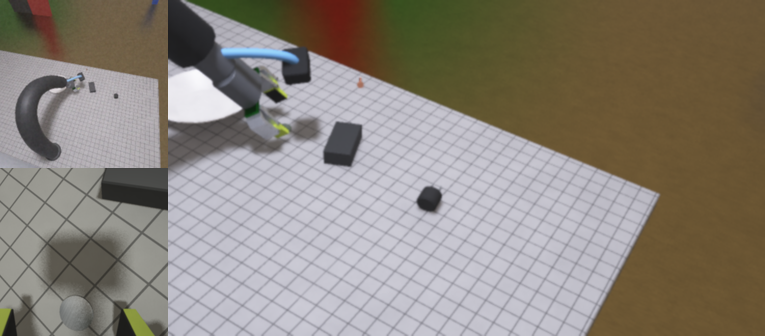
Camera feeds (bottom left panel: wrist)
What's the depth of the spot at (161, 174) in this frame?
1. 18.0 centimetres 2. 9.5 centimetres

2.

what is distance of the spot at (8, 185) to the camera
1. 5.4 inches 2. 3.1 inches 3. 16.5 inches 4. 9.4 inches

1.

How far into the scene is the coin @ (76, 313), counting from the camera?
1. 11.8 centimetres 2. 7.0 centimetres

1.

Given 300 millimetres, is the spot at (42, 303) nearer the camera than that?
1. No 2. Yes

2.

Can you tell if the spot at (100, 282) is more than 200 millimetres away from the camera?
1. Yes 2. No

2.

